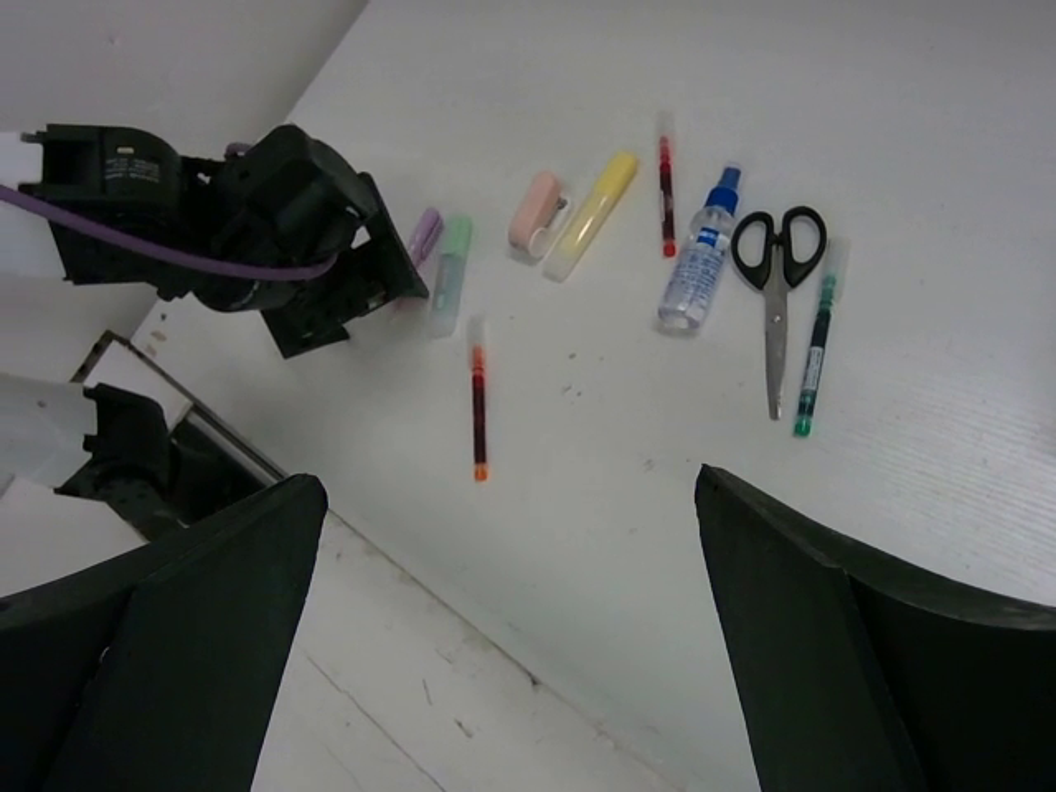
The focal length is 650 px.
Q1. To protect a centred gripper from the scissors, on which side should a bumper pad go, right or left?
A1. right

Q2. Is the scissors farther from the left or right edge of the photo?
A2. left

Q3. To tow the blue-capped bottle at column 695, row 281 toward the nearer side edge of the picture, do you pull it right?
A3. yes

